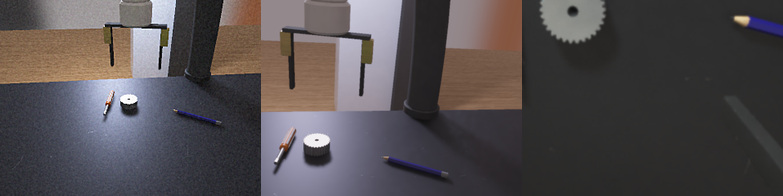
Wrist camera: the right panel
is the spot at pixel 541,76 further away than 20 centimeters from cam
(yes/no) yes
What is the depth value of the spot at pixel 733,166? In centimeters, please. 35.1 centimeters
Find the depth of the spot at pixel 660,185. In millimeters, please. 349 millimeters
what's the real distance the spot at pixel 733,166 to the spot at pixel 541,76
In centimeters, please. 20.0 centimeters
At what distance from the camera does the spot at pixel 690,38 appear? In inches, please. 11.4 inches
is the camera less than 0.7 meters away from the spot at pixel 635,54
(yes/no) yes
